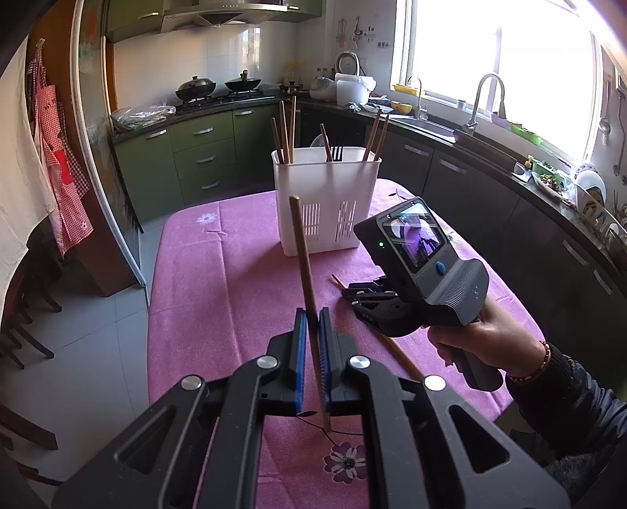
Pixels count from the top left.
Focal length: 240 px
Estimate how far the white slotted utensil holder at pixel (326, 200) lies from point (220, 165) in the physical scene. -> Point (220, 165) and the white slotted utensil holder at pixel (326, 200) are 161.8 centimeters apart.
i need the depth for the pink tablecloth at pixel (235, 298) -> The camera depth at the pink tablecloth at pixel (235, 298) is 32.1 centimeters.
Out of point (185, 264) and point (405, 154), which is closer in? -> Of point (185, 264) and point (405, 154), the camera is closer to point (185, 264).
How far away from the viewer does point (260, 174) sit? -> The camera depth at point (260, 174) is 189.7 centimeters.
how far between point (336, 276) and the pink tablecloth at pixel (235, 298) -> The estimated distance from the pink tablecloth at pixel (235, 298) to point (336, 276) is 14.8 centimeters.
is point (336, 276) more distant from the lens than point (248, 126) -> no
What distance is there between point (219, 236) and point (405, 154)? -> Going straight from point (219, 236) to point (405, 154) covers 91.0 centimeters.
